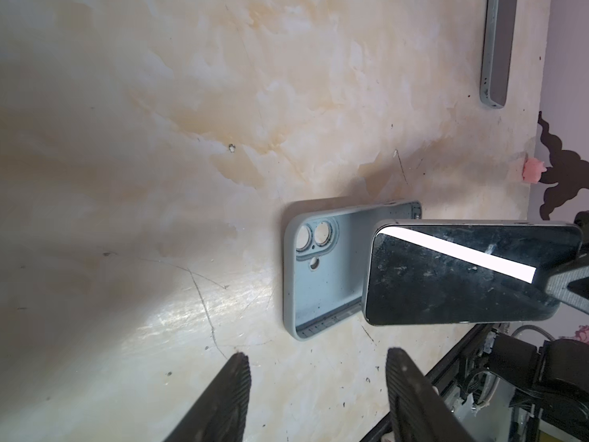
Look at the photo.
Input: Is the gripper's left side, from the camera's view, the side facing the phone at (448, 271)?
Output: no
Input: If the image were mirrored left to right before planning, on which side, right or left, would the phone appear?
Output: left
